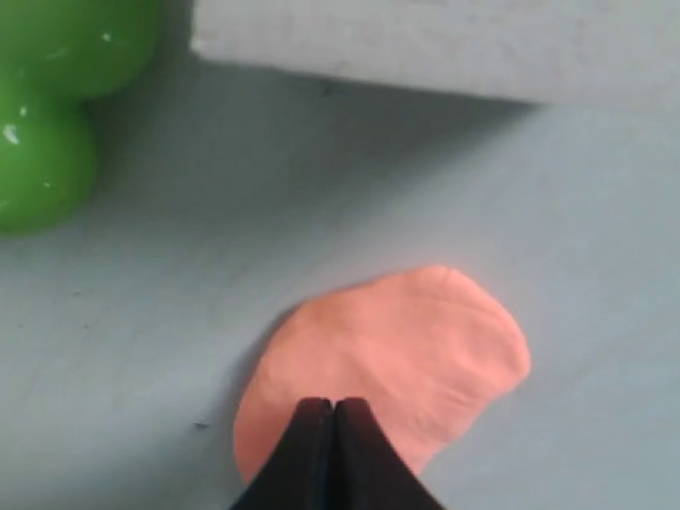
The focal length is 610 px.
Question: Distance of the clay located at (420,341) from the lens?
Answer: 5.0 inches

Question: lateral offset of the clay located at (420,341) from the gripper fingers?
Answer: right by 0.7 inches

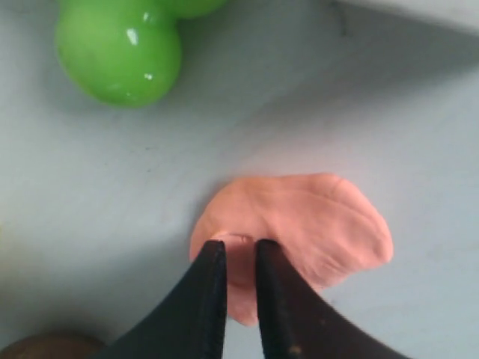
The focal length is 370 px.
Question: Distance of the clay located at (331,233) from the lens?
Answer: 4.2 inches

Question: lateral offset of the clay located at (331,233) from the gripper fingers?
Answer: right by 1.0 inches

